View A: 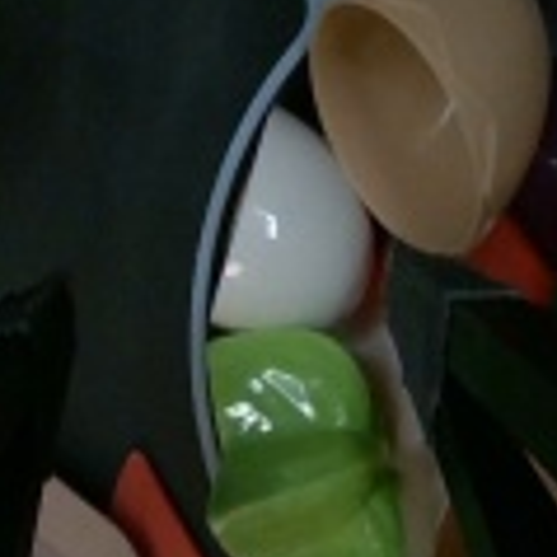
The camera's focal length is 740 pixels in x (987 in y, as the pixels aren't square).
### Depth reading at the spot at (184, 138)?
198 mm

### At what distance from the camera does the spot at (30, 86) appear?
196 mm

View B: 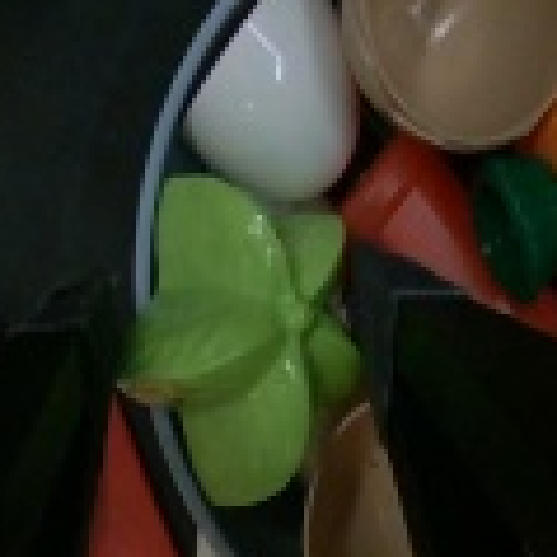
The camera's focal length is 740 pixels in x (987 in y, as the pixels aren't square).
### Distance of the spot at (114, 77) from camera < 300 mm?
yes

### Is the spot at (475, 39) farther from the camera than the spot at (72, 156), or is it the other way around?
the spot at (72, 156)

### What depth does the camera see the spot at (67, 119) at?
185 mm

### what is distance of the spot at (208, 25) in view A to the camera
194 mm

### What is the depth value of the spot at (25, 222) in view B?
185 mm

